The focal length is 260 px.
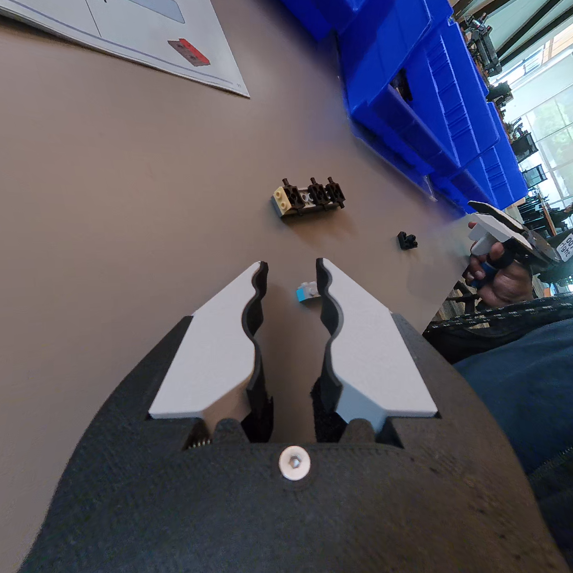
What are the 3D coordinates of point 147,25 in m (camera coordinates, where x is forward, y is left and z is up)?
(0.163, 0.085, 0.160)

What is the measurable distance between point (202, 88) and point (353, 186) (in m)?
0.161

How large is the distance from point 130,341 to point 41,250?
0.047m

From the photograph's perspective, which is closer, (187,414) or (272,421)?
(187,414)

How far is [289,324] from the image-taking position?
0.165 m

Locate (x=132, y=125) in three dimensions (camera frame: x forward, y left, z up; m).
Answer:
(0.139, 0.081, 0.085)

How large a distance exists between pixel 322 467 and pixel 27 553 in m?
0.101

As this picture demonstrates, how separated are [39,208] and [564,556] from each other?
323 mm

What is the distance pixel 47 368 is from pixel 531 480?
0.297 metres

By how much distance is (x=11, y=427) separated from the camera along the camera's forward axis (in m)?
0.084

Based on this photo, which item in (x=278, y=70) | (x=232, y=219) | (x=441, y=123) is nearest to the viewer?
(x=232, y=219)

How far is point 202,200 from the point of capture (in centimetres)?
15.2

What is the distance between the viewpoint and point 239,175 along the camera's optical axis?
17.5 cm

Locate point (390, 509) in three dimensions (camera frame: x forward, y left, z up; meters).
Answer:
(0.043, -0.018, -0.039)

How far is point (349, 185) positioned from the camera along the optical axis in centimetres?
26.7

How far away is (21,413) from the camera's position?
3.38 inches

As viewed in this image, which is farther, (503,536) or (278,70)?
(278,70)

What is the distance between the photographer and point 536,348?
0.253m

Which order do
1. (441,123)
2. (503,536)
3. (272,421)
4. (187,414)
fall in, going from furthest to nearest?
(441,123)
(272,421)
(187,414)
(503,536)

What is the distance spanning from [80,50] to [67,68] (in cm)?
1.5

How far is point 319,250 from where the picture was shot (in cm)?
20.6

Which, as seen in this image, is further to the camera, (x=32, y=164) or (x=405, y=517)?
(x=32, y=164)

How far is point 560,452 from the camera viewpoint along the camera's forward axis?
0.594 ft
